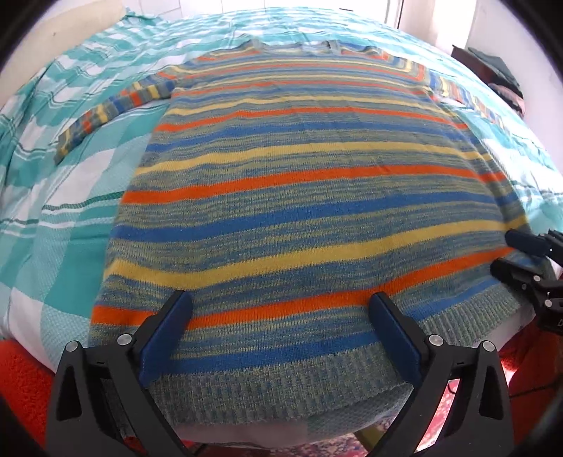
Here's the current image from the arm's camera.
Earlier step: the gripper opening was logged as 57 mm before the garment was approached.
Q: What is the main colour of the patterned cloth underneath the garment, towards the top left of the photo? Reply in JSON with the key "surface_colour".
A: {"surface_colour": "teal and white"}
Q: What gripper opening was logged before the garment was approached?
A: The logged gripper opening was 57 mm.
Q: How far away from the viewer does the surface at 254,366 sit (centimetres)?
A: ~8.1 centimeters
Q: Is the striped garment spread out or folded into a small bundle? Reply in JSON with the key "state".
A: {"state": "spread out"}
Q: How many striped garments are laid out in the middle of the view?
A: There is one striped garment laid out.
Q: At what distance from the camera does the striped knit sweater at 303,176 appear (centimetres)?
A: ~13.2 centimeters
Q: does the surface at 350,250 sit closer to the lens than the surface at 270,95 does
A: yes
